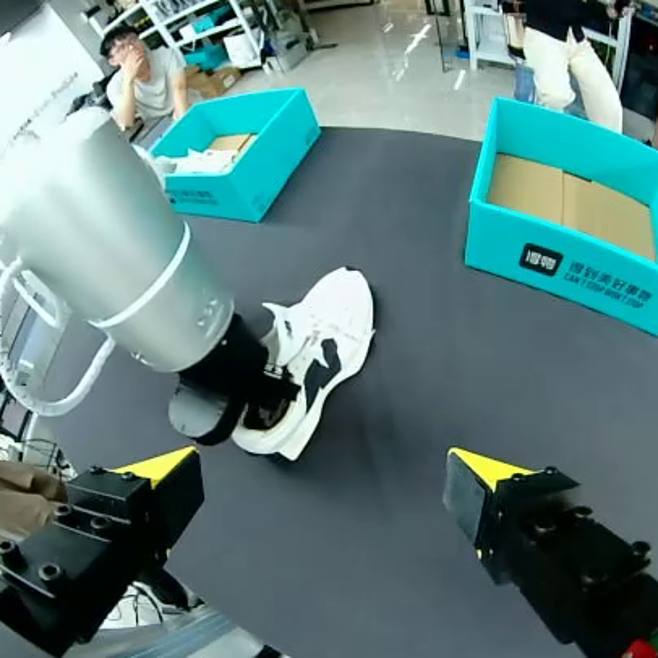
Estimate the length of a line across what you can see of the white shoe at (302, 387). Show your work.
Physical size ≈ 26.2 cm
Edge pixels: (286, 455), (330, 274)
Size in pixels = √((330 - 286)² + (455 - 274)²) = 186 px
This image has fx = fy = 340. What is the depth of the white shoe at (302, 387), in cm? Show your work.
Depth = focal length × physical size / size in pixels = 340 × 26.2 / 186 = 47.9 cm
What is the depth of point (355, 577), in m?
0.361
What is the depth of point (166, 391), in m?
0.560
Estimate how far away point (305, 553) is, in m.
0.392
